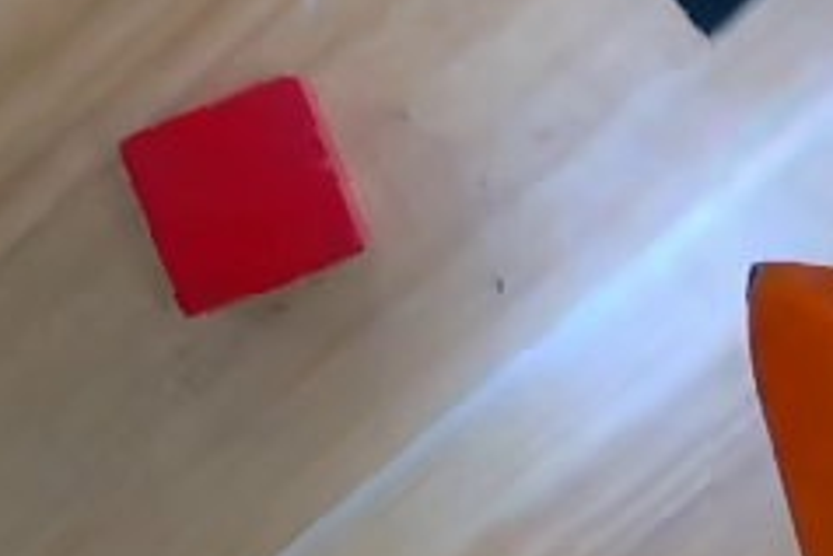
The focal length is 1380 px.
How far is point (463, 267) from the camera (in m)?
0.318
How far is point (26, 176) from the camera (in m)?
0.327
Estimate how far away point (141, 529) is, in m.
0.329
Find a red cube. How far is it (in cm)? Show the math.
Pixel: (243, 187)
Edge pixels: (152, 231), (338, 157)
Apparent size = sqrt((338 - 152)**2 + (231 - 157)**2) = 200 px
Actual size ~ 4.1 cm
Depth = focal length * actual size / apparent size = 1380 * 4.1 / 200 = 28.3 cm
